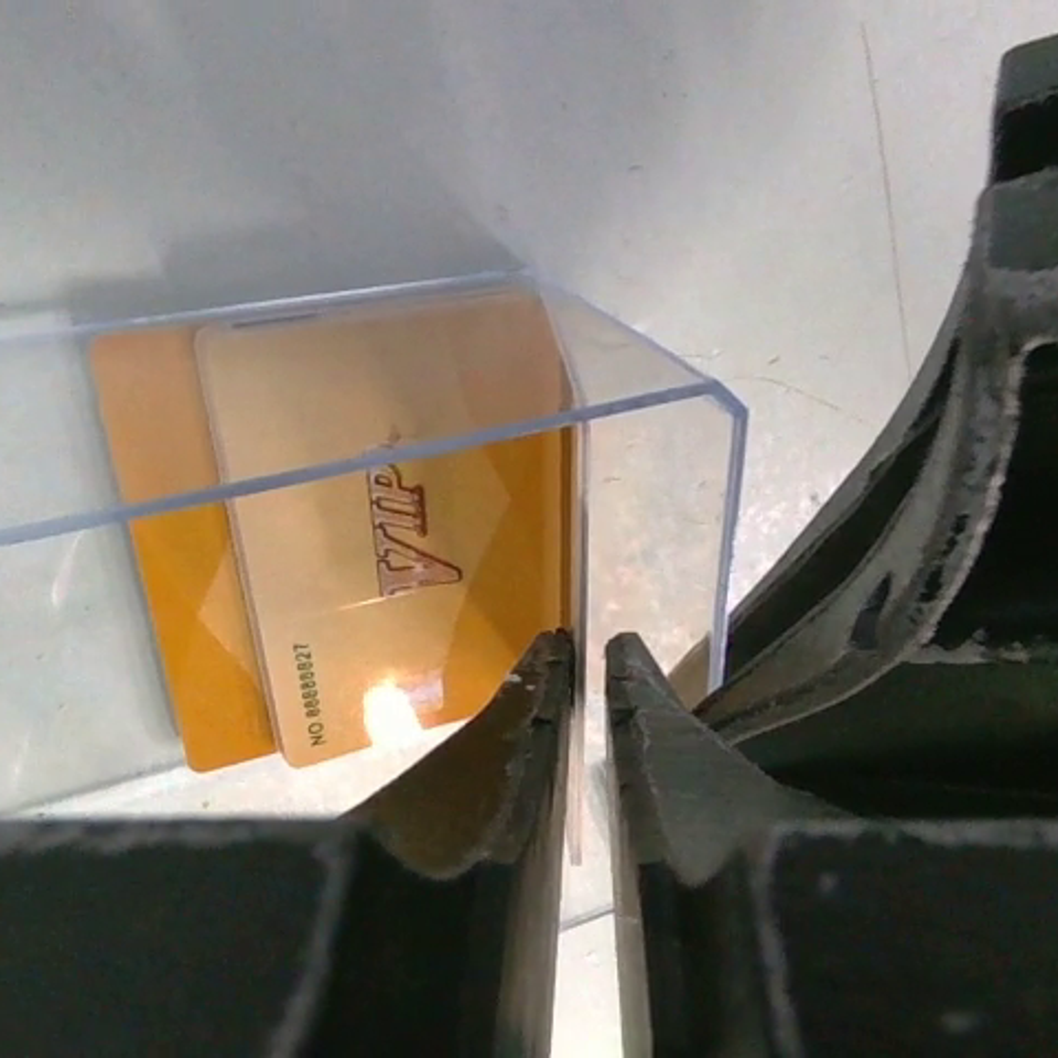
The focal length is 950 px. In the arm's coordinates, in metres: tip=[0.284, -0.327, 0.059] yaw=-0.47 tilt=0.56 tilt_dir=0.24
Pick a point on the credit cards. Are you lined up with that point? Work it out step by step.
Credit cards: pixel (360, 530)
Where the gripper would land: (503, 547)
Offset right in the image ≈ -0.025 m
Offset up in the image ≈ 0.009 m
Image right, in the arm's axes = (cos(yaw), sin(yaw)) = (cos(-0.47), sin(-0.47)) = (0.892, -0.453)
Image up, in the arm's axes = (-sin(yaw), cos(yaw)) = (0.453, 0.892)
Move = offset right · image right + offset up · image up = -0.025 · (0.892, -0.453) + 0.009 · (0.453, 0.892) = (-0.018, 0.019) m
Target = tip + move = (0.284, -0.327) + (-0.018, 0.019) = (0.266, -0.308) m
Length of the move = √((-0.018)² + 0.019²) = 0.026 m
Lined up (within 0.02 m)? 0.026 ≥ 0.02, so no
